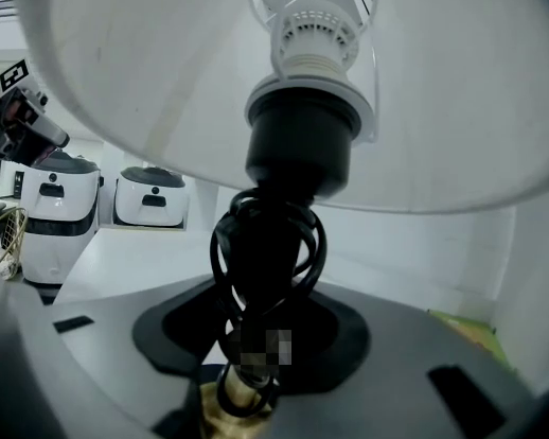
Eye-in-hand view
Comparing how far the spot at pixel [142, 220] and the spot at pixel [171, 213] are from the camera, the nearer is the spot at pixel [142, 220].
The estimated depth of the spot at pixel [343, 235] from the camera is 0.456m.
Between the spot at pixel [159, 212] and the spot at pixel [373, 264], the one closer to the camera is the spot at pixel [373, 264].
